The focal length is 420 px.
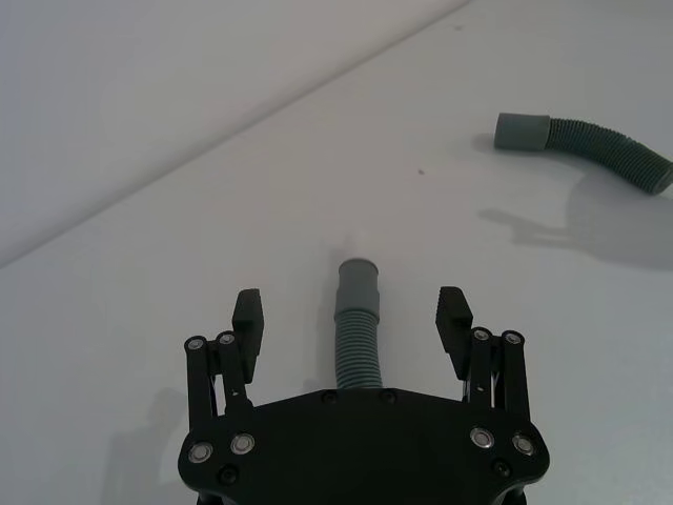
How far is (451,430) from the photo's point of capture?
0.321 ft

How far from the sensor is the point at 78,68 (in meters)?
0.287

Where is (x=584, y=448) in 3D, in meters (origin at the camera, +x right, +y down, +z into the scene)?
(0.122, 0.096, 0.201)

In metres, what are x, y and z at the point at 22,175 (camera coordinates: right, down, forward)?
(-0.228, -0.057, 0.299)

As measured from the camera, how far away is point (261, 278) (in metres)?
0.289

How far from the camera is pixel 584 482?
0.630 feet

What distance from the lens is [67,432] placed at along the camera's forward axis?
0.230m

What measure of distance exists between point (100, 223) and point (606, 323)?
1.226 ft

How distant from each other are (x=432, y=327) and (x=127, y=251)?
23.3 cm

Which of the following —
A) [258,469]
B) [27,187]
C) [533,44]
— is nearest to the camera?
[258,469]

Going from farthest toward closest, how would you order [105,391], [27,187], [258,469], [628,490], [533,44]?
[533,44]
[27,187]
[105,391]
[628,490]
[258,469]

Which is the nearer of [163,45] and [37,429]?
[37,429]

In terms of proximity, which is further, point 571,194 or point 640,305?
point 571,194

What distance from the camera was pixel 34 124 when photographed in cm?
28.7

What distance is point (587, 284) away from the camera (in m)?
0.261

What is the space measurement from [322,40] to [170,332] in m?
0.330

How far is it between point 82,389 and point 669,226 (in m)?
0.399

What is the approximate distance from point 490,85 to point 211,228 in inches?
12.24

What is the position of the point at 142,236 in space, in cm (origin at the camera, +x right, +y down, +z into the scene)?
(-15.3, -1.4, 32.7)

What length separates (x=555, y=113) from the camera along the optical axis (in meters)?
0.380

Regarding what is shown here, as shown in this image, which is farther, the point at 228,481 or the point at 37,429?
the point at 37,429

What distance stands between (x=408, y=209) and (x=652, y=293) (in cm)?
16.5

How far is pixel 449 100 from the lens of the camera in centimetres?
40.8
